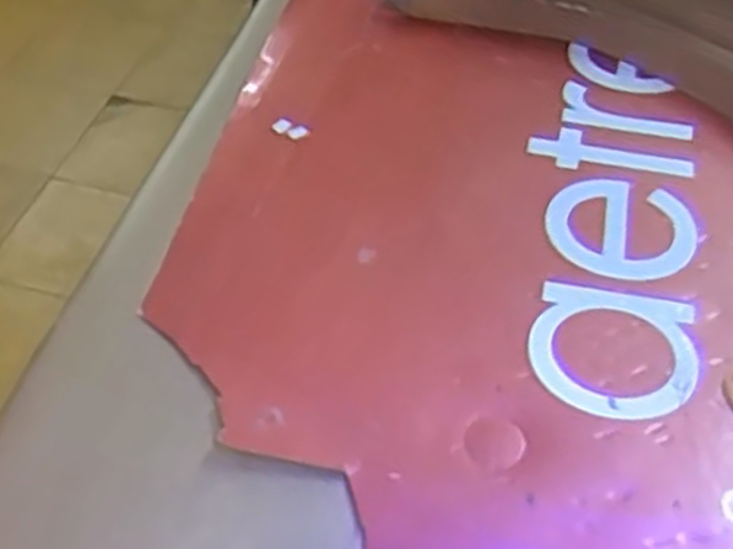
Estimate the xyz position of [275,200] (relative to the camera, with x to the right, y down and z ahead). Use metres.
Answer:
(-0.034, -0.028, 0.377)

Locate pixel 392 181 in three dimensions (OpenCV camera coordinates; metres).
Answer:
(0.010, -0.036, 0.387)

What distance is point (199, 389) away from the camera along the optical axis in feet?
1.05

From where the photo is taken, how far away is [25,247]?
53.59 inches

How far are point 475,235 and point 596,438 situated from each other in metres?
0.09

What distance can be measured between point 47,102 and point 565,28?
4.043ft

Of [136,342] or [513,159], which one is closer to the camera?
[136,342]

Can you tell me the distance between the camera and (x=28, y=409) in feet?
1.04

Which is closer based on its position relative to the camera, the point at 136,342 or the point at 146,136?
the point at 136,342

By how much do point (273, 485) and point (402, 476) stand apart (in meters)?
0.04

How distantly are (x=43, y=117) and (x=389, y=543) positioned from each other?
1353 mm

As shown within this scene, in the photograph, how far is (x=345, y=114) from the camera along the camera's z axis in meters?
0.41

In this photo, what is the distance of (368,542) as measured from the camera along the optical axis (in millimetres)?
285

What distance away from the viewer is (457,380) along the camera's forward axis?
1.058 ft

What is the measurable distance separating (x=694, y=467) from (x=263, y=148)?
0.20 m

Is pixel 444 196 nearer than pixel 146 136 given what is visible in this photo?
Yes

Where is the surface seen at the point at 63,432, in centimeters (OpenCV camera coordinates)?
(-9.4, 4.9, 31.4)

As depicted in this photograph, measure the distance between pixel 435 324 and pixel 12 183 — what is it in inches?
48.03

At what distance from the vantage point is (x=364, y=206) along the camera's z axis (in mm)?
379

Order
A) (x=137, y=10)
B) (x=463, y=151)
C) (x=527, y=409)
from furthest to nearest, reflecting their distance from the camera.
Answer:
(x=137, y=10), (x=463, y=151), (x=527, y=409)

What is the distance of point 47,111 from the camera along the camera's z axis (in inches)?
59.65

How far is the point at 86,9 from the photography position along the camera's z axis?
1652 millimetres

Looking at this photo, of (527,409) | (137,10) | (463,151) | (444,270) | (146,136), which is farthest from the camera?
(137,10)
